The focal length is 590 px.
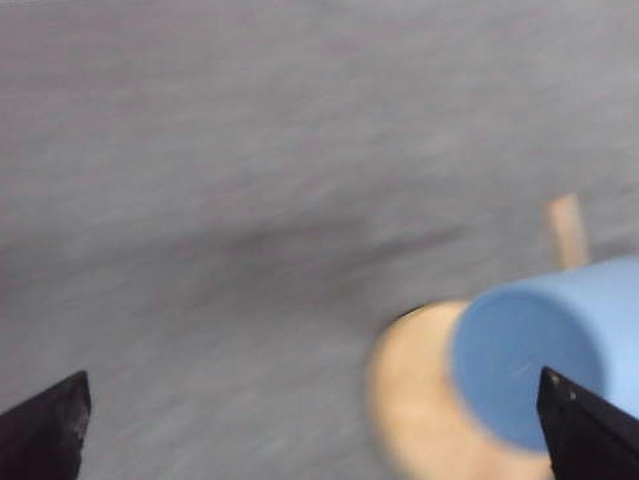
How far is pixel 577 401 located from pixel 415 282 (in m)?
0.38

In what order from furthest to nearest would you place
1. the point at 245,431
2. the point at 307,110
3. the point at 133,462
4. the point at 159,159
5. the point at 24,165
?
the point at 307,110 → the point at 159,159 → the point at 24,165 → the point at 245,431 → the point at 133,462

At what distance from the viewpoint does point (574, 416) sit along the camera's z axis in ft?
0.34

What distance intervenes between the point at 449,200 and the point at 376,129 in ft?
0.30

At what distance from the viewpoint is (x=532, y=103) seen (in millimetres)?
615

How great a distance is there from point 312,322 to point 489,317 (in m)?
0.17

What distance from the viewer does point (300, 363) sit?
16.88 inches

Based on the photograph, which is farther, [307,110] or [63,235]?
[307,110]

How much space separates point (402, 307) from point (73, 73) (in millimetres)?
320

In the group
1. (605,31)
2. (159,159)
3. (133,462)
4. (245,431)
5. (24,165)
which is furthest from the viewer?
(605,31)

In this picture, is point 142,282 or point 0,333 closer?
point 0,333

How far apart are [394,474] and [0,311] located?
0.940ft

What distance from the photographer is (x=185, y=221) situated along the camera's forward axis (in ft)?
1.47

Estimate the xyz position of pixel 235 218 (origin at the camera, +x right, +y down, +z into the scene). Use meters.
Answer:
(-0.066, -0.017, 0.461)

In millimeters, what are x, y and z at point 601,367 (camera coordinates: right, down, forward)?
(119, 54, 252)

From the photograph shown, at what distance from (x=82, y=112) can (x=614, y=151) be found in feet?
1.69

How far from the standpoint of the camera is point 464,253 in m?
0.51

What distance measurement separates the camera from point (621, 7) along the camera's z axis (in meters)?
0.73

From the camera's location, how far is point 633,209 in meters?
0.59

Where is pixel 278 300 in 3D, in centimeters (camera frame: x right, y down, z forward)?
(-3.1, 4.6, 44.3)

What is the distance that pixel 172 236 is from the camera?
1.442 ft

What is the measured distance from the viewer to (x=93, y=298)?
1.327 feet

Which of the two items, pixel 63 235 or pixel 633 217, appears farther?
pixel 633 217
